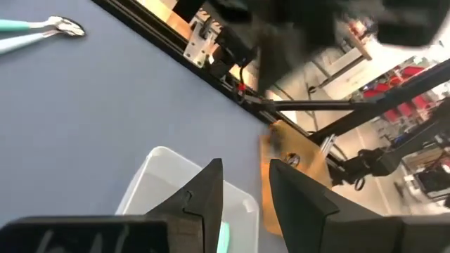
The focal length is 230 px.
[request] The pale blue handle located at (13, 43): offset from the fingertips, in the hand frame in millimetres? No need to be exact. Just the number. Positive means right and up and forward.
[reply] -288, 60, 215
